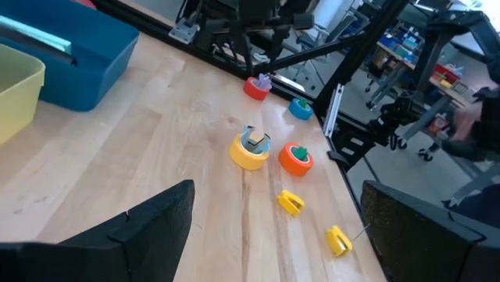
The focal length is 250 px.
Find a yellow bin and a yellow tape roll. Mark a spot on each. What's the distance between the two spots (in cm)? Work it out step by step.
Yellow bin: pixel (21, 67), depth ≈ 26.2 cm
Yellow tape roll: pixel (251, 160), depth ≈ 39.2 cm
Gap across the image ≈ 26.2 cm
Depth gap = 39.2 - 26.2 = 13.0 cm
Total distance = √(gap across the image² + depth gap²) = √(26.2² + 13.0²) = 29.2 cm
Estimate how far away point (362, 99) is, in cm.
422.4
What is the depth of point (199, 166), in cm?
35.5
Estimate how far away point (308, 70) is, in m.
4.147
